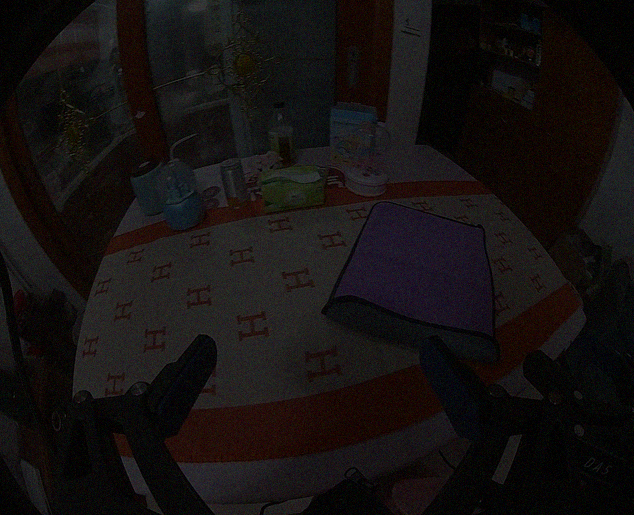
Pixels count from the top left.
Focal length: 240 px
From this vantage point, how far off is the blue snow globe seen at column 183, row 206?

Around 46.0 centimeters.

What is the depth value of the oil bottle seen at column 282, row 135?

Around 60.1 centimeters.

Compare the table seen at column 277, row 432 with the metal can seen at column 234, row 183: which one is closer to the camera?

The table.

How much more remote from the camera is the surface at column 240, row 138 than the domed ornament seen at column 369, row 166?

Around 21.0 centimeters.

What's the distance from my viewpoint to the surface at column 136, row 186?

Around 47.4 centimeters.

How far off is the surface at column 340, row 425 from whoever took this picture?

Around 25.7 centimeters.

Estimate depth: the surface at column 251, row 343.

Around 33.3 centimeters.

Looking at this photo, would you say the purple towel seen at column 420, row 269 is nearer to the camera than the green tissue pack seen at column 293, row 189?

Yes.

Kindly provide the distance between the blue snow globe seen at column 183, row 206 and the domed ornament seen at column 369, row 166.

Around 43.1 centimeters.

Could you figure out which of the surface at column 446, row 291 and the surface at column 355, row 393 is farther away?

The surface at column 446, row 291.

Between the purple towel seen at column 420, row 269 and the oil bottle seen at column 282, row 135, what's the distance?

Around 50.1 centimeters.

